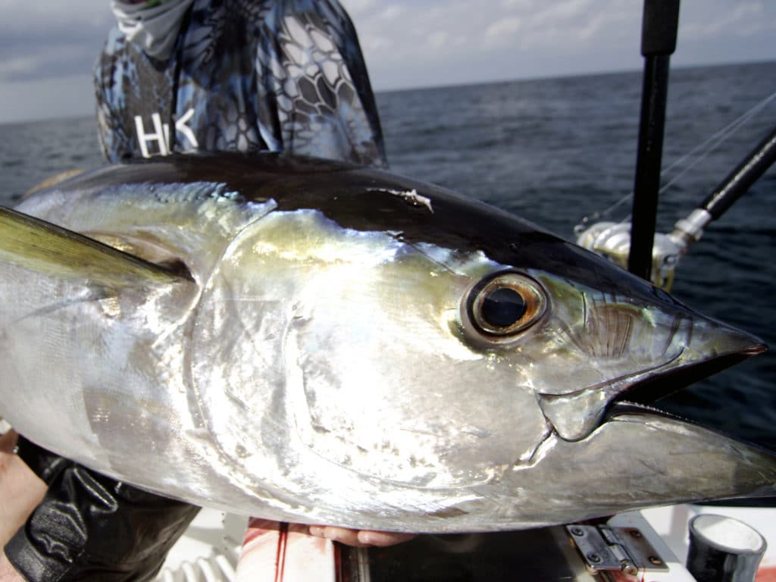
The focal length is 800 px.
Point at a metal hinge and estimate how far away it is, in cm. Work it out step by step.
Pixel: (614, 549)
Opposite edges: (566, 530), (668, 567)
Size in pixels = sqrt((668 - 566)^2 + (567 - 530)^2) = 109 px
Physical size ≈ 6.3 cm
Depth = focal length * physical size / size in pixels = 800 * 6.3 / 109 = 46.2 cm
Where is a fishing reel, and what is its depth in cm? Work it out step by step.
Pixel: (660, 249)
Opposite edges: (577, 243), (699, 238)
Size in pixels = sqrt((699 - 577)^2 + (243 - 238)^2) = 122 px
Physical size ≈ 15.5 cm
Depth = focal length * physical size / size in pixels = 800 * 15.5 / 122 = 101.6 cm
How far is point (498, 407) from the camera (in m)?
0.330
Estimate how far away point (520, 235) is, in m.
0.360
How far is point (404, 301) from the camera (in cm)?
34.1
